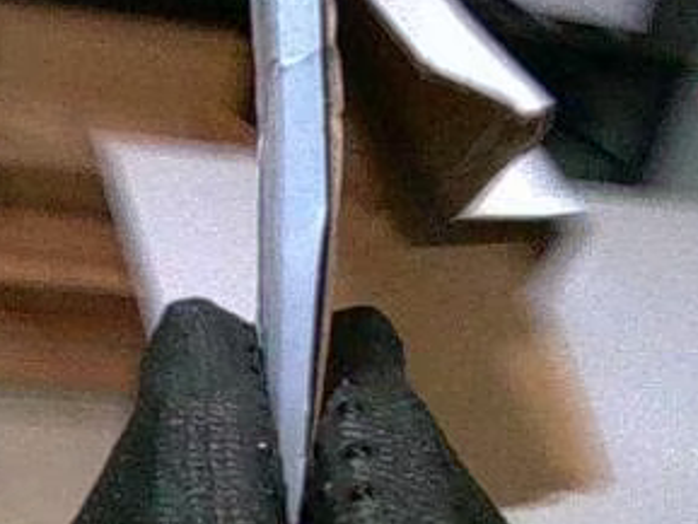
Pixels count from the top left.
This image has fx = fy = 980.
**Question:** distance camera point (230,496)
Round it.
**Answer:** 7 cm.

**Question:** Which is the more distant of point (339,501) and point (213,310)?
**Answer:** Point (213,310).

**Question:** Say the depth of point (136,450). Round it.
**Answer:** 7 cm.

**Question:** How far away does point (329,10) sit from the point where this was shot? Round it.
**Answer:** 9 cm.

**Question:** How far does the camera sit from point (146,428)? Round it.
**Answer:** 7 cm.

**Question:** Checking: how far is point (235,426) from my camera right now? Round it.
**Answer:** 7 cm.

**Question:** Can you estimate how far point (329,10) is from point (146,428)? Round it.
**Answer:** 4 cm.

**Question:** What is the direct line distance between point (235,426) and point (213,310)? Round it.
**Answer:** 2 cm.

